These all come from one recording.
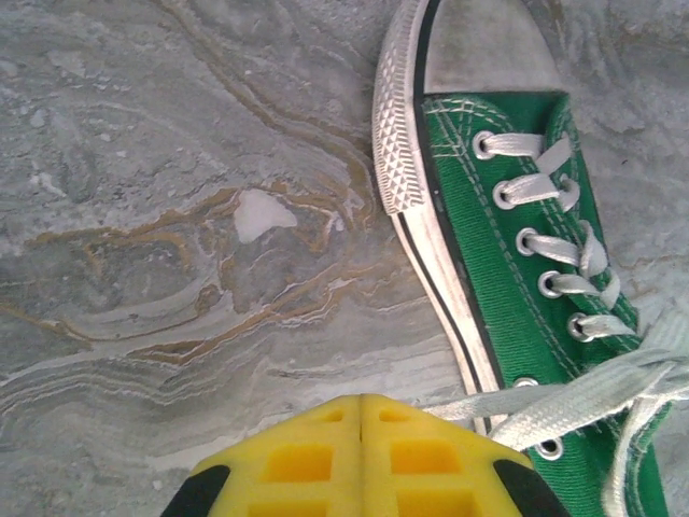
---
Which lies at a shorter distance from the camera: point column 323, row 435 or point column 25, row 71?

Point column 323, row 435

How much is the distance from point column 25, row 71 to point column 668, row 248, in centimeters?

Around 29.8 cm

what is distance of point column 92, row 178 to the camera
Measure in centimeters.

Around 13.0 cm

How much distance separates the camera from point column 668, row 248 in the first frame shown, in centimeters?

Around 23.1 cm

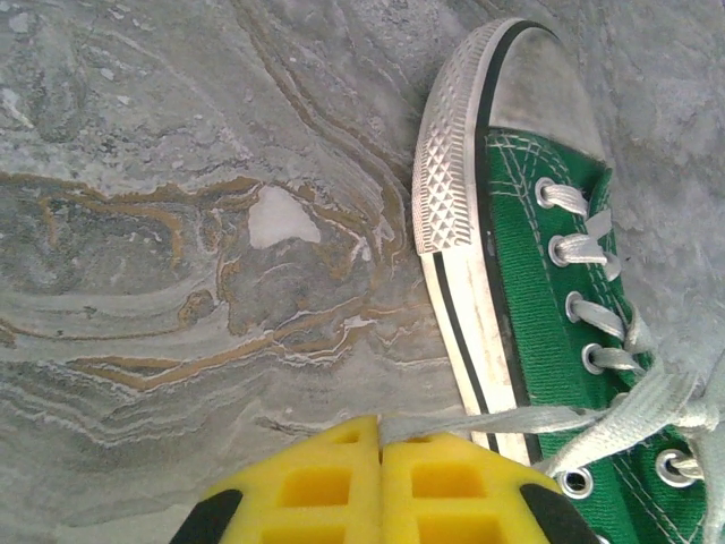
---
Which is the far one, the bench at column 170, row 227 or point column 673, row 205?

Point column 673, row 205

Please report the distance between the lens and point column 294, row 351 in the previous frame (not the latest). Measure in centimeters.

Around 14.6 cm

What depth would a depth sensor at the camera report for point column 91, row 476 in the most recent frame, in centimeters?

Around 8.9 cm

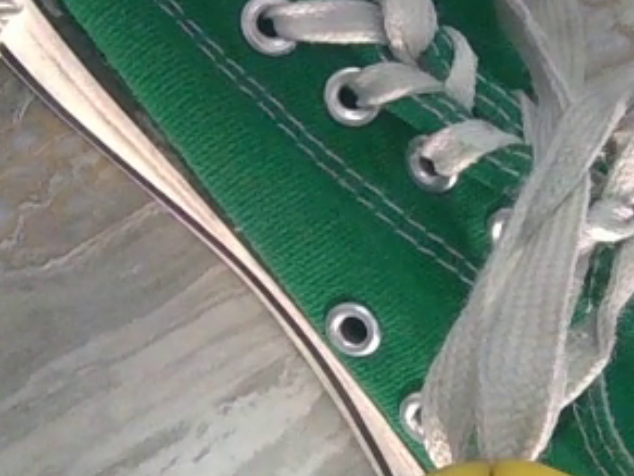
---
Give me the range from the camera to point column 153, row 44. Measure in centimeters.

Around 12.8 cm

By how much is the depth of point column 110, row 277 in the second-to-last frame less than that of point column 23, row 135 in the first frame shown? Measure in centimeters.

2.6 cm

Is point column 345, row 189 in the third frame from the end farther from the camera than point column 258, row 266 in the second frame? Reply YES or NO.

YES

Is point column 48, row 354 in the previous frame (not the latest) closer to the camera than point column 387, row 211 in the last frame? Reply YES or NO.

YES

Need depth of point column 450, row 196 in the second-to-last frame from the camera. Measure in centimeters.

Around 13.8 cm

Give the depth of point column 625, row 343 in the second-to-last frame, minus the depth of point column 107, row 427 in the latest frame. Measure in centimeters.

-2.1 cm

